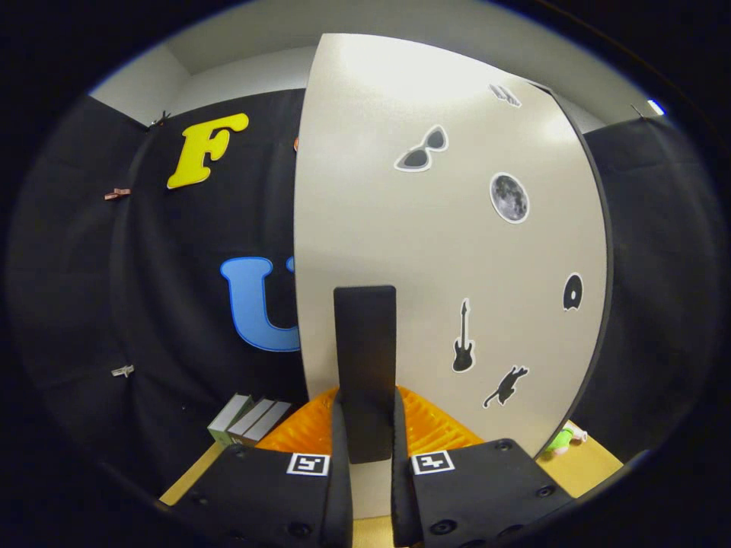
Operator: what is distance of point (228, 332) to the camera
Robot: 64 cm
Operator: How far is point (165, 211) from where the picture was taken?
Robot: 63 cm
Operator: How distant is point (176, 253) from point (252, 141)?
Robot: 49 cm
